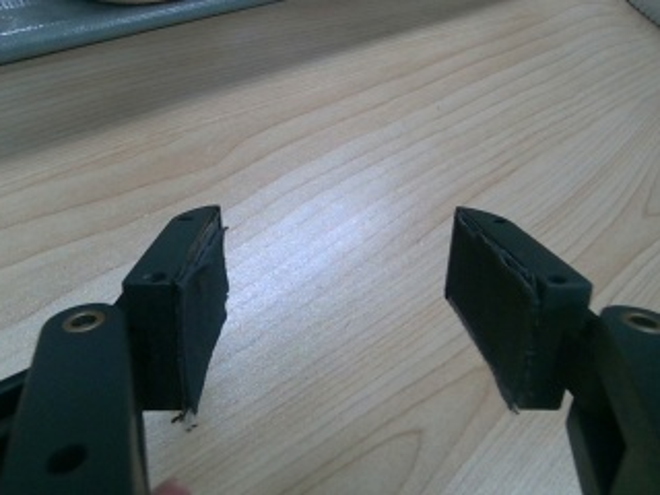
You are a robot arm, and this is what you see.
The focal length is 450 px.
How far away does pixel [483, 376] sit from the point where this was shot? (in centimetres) 16.6 centimetres from the camera.
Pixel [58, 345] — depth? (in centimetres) Estimated at 6.6 centimetres.
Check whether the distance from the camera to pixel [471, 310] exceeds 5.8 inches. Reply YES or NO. NO
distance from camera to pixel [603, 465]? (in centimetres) Looks like 6.7 centimetres.
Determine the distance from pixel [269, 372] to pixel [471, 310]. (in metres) Looks like 0.071 metres.
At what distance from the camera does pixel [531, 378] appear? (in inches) The depth is 3.3 inches.
